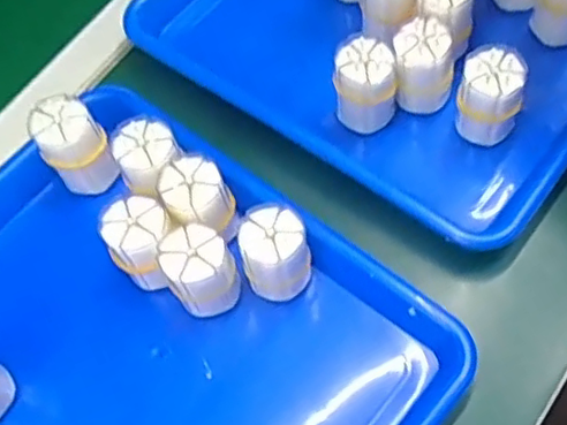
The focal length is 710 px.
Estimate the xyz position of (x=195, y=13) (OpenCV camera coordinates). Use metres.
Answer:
(-0.063, -0.146, 0.559)

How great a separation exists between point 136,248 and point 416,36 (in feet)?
0.728

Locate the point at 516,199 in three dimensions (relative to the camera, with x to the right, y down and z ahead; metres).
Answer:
(0.152, -0.008, 0.450)

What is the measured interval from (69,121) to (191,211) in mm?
102

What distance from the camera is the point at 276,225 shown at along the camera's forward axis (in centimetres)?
41.4

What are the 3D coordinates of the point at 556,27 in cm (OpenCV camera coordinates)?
(20.0, -13.5, 51.9)

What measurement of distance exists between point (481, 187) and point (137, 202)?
0.230 metres

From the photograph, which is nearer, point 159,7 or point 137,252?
point 137,252

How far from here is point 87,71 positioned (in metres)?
0.562

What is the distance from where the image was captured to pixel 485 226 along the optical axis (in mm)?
451

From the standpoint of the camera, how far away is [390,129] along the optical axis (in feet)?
1.712

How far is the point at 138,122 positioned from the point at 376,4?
0.183 m

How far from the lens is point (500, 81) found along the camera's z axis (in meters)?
0.439

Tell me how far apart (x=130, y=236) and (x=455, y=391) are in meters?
0.210

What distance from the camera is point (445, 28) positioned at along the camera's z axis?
0.471m

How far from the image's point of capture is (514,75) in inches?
17.32

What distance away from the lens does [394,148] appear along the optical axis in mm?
520

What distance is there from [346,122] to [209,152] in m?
0.098

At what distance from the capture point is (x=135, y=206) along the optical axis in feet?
1.419
